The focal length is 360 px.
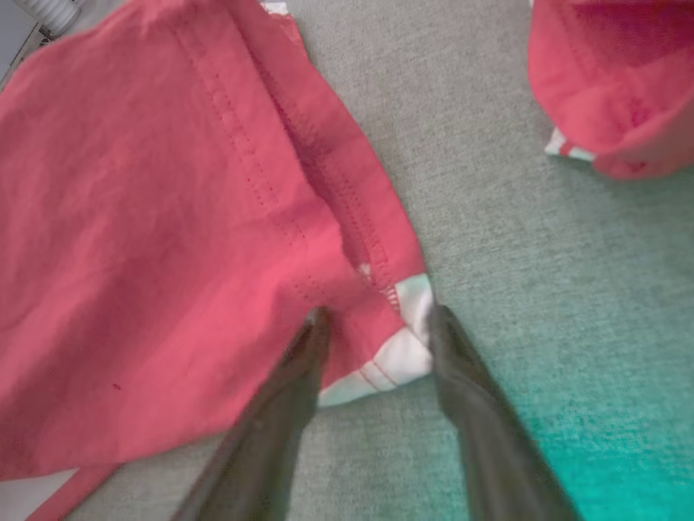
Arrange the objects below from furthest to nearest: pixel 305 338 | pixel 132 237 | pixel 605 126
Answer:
pixel 132 237 > pixel 305 338 > pixel 605 126

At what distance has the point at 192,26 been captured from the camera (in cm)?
11.6

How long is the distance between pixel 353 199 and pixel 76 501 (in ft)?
0.509

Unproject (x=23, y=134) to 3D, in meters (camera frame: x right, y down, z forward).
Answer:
(-0.102, -0.040, 0.119)

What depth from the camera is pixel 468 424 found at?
68mm

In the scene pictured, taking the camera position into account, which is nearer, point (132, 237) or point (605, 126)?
point (605, 126)

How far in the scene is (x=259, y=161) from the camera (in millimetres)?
115

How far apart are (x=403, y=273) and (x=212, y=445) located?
8.5 centimetres

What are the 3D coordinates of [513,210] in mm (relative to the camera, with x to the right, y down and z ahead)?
(47, -14, 98)

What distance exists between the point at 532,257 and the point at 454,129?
5.2 centimetres

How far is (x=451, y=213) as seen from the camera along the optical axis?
10.6cm

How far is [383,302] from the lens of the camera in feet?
0.337

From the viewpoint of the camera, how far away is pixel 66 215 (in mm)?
120

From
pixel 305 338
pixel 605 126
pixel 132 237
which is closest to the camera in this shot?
pixel 605 126

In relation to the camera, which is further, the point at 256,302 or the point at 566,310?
the point at 256,302

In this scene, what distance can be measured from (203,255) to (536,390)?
0.106 meters

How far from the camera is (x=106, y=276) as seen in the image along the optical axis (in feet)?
0.387

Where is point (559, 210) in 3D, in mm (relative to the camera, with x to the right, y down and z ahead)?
(57, -14, 92)

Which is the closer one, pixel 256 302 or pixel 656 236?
pixel 656 236

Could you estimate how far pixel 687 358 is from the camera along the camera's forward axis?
6.7 cm

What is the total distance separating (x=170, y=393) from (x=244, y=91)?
0.323 ft

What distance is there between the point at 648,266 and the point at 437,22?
0.404ft

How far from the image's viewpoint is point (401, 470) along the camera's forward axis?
8.6 centimetres
